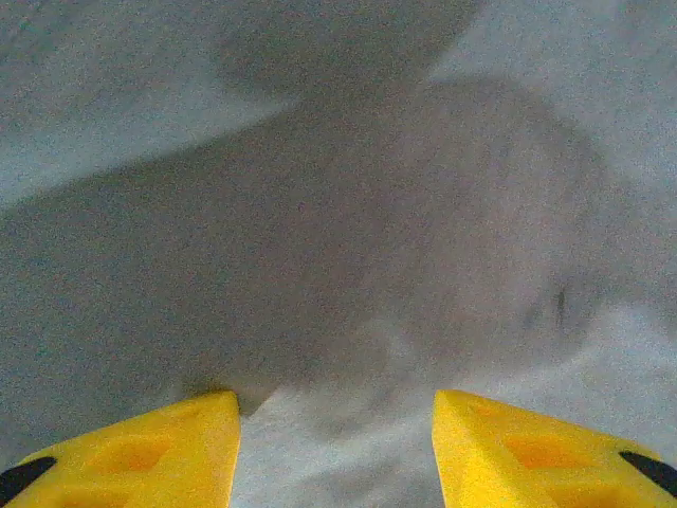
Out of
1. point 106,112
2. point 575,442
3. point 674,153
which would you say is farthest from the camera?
point 674,153

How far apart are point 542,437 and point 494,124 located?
0.070 m

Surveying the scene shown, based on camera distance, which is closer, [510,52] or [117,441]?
[117,441]

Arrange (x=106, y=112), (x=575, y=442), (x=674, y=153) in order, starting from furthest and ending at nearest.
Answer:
1. (x=674, y=153)
2. (x=106, y=112)
3. (x=575, y=442)

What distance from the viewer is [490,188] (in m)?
0.105

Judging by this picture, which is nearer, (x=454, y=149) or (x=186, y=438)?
(x=186, y=438)

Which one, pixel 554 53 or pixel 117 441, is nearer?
pixel 117 441

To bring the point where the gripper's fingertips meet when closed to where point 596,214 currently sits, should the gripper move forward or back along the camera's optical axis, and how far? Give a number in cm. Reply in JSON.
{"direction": "forward", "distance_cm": 2.3}

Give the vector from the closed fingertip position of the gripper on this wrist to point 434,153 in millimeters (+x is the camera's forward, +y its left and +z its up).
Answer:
(5, -23, 59)

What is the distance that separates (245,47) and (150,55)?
0.76 inches

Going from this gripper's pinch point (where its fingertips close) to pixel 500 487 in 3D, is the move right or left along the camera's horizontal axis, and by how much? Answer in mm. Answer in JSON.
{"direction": "right", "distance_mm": 23}

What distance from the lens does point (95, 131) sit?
88 millimetres

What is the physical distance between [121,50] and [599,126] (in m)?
0.115

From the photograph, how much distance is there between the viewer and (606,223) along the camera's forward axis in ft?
0.385

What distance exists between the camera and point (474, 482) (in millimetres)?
69

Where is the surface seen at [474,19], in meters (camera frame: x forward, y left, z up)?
(0.091, -0.031, 0.052)

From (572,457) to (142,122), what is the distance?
0.103 m

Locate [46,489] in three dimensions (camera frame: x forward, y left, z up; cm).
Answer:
(5.6, 3.9, -3.2)

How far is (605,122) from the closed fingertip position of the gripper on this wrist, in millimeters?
100

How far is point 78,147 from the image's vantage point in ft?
0.290

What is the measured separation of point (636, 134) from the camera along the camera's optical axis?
0.108m

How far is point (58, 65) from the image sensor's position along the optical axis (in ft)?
0.270

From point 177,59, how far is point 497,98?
0.073m

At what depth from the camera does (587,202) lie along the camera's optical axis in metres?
0.114

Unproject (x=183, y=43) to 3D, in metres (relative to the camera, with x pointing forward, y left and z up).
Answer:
(0.085, 0.031, 0.043)

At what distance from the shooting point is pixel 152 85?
3.40 inches

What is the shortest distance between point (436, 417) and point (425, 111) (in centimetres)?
6.8
